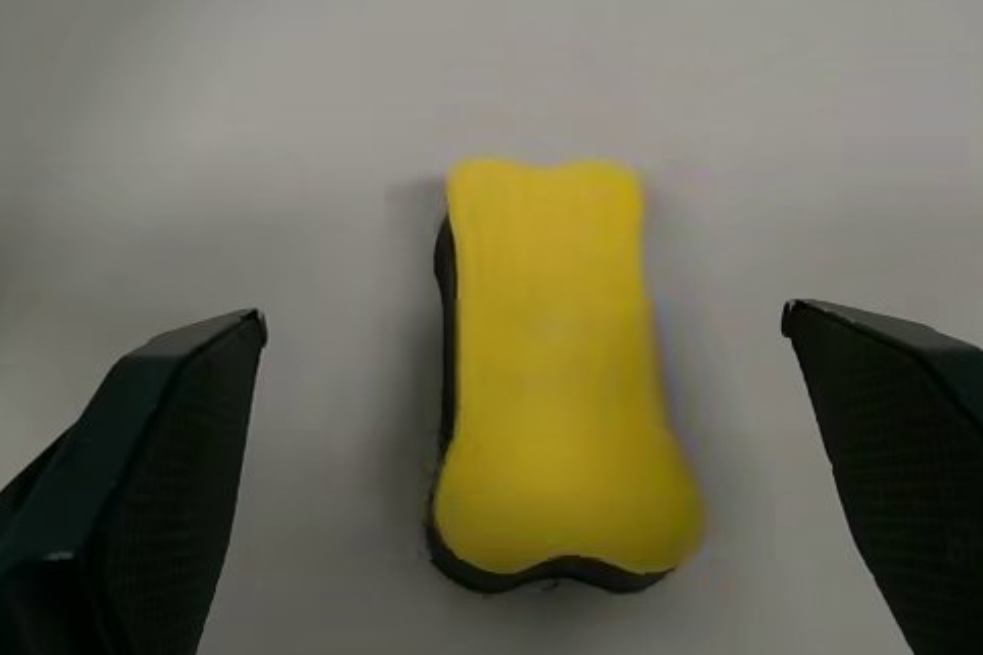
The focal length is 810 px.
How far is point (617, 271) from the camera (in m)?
0.136
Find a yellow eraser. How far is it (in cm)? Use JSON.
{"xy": [562, 367], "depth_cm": 12.6}
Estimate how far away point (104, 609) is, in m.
0.061
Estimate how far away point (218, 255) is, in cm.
15.4
